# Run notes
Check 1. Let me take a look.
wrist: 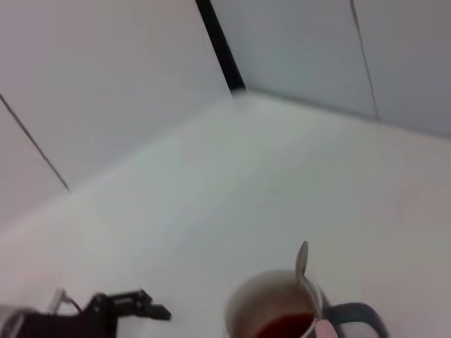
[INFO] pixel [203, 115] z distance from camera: 87.6 cm
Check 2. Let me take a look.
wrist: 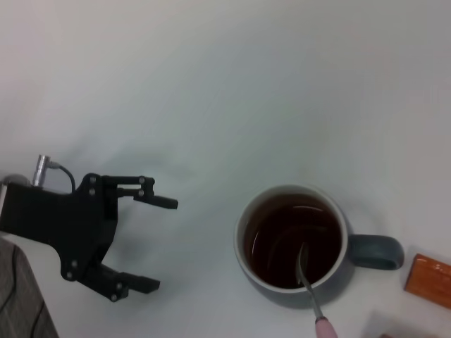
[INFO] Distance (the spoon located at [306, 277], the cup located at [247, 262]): 6.4 cm
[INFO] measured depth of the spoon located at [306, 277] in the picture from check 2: 35.0 cm
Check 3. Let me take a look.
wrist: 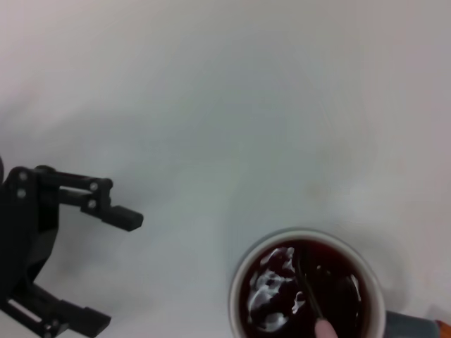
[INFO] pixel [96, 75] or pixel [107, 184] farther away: pixel [96, 75]
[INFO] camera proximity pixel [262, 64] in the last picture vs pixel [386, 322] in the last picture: pixel [386, 322] in the last picture
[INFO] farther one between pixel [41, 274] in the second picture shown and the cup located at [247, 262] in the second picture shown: pixel [41, 274] in the second picture shown
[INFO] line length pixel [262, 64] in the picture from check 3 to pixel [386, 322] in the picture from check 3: 21.6 cm
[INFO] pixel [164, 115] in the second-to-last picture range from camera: 46.7 cm
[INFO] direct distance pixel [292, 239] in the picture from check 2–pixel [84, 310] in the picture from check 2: 21.1 cm
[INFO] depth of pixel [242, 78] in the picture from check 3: 35.0 cm
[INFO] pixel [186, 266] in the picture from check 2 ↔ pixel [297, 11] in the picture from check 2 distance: 29.6 cm
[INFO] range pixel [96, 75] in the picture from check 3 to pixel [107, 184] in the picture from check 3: 14.5 cm
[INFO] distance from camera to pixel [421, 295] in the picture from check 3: 29.5 cm
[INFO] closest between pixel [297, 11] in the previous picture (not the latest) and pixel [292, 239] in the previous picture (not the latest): pixel [292, 239] in the previous picture (not the latest)
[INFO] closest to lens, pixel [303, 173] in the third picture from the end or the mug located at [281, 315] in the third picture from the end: the mug located at [281, 315] in the third picture from the end
